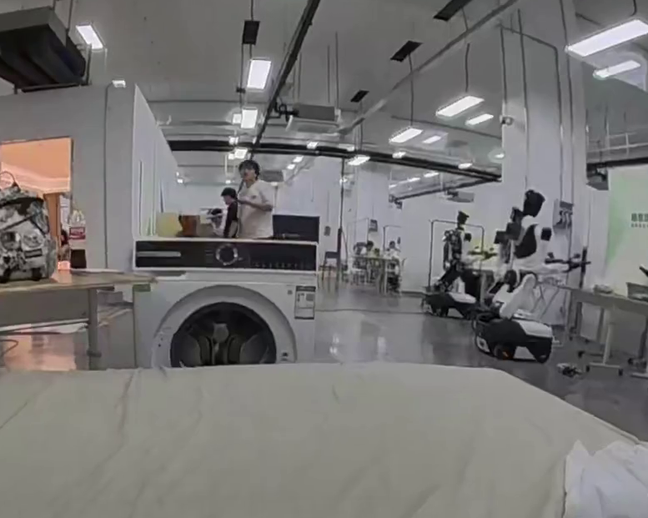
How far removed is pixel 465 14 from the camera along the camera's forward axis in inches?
303.51

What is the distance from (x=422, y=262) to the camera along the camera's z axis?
7.900 metres

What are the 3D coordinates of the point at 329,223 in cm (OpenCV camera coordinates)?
(10.9, -60.8, 828.2)

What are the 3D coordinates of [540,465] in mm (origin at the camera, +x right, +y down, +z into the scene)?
(302, 253, 563)

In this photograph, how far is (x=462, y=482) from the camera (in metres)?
0.501

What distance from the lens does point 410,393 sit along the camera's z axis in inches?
33.50

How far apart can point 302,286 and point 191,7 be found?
301.78 inches

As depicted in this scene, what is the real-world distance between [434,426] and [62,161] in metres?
6.752

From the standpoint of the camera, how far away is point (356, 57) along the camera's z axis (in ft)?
29.310

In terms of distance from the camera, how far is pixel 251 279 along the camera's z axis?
1.481 meters

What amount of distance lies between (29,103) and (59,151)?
2.820 feet

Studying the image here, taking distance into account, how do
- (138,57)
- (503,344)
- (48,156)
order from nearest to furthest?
1. (503,344)
2. (48,156)
3. (138,57)

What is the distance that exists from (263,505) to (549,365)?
435.5 cm

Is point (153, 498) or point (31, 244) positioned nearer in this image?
point (153, 498)

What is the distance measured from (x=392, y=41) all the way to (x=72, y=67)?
19.287 feet

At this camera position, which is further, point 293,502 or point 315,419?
point 315,419

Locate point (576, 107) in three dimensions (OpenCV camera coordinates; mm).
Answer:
(3787, -2453, 6510)

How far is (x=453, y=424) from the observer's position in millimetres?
697

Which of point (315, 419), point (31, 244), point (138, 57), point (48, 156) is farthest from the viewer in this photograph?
point (138, 57)

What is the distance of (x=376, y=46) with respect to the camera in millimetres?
8926

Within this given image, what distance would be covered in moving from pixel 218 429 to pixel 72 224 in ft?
4.087

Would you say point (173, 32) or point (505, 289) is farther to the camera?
point (173, 32)

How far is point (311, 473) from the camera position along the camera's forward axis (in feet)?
1.637
